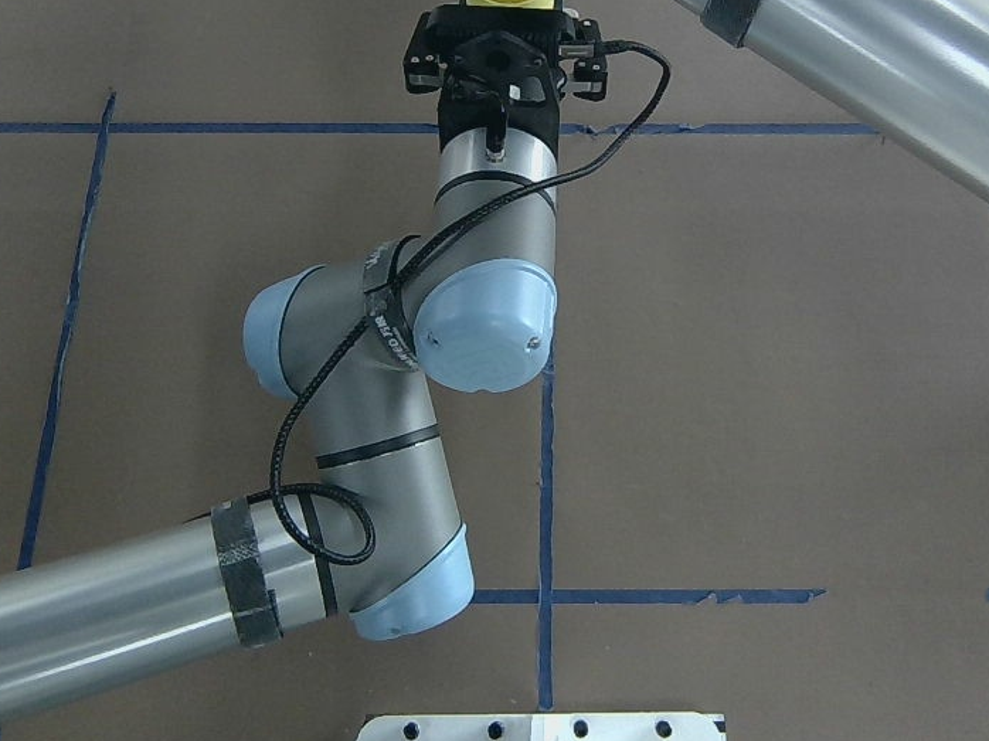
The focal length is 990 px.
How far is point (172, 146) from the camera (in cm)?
88.9
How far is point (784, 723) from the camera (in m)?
0.728
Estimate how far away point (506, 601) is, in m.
0.759
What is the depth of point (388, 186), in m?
0.880
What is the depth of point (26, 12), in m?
0.936
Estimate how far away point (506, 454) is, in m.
0.793
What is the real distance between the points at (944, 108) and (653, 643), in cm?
49.5
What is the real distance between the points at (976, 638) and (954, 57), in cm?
52.8
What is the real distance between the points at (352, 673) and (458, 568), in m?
0.221
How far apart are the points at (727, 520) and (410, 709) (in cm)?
27.7
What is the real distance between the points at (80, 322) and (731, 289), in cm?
54.9
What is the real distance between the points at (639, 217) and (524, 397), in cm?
18.7
